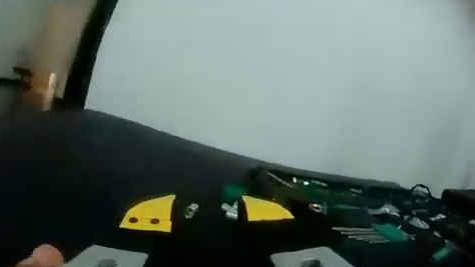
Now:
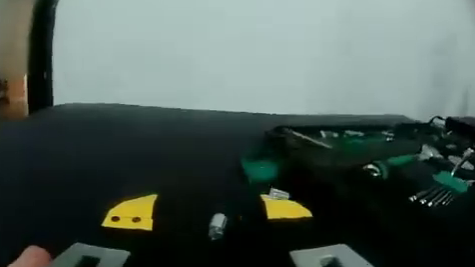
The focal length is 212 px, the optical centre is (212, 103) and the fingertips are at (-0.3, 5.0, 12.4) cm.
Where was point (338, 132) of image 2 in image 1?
[308, 181]
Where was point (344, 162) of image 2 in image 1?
[299, 199]
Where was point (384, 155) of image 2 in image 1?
[337, 202]
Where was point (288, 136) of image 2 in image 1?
[263, 174]
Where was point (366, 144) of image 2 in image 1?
[329, 193]
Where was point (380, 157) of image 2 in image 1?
[331, 202]
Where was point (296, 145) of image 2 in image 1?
[266, 181]
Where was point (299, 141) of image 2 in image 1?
[270, 179]
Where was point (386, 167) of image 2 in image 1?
[328, 207]
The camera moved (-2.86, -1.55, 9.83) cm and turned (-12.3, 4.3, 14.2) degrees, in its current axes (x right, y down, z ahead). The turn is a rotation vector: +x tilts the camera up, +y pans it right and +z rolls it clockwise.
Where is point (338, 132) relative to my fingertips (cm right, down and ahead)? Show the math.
Match in image 1: (308, 181)
Lens distortion: too large to triangulate
Depth by eye ≈ 25.9 cm
Right of the camera ≈ 17.8 cm
Down from the camera ≈ 4.0 cm
Offset = (right, down, depth) - fingertips = (17.8, 4.0, 25.9) - (-0.3, 5.0, 12.4) = (18.1, -1.0, 13.5) cm
Between the fingers? no
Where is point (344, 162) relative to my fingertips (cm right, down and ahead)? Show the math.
Match in image 1: (299, 199)
Lens distortion: too large to triangulate
Depth by eye ≈ 16.6 cm
Right of the camera ≈ 12.5 cm
Down from the camera ≈ 5.5 cm
Offset = (right, down, depth) - fingertips = (12.5, 5.5, 16.6) - (-0.3, 5.0, 12.4) = (12.8, 0.5, 4.2) cm
Between the fingers? no
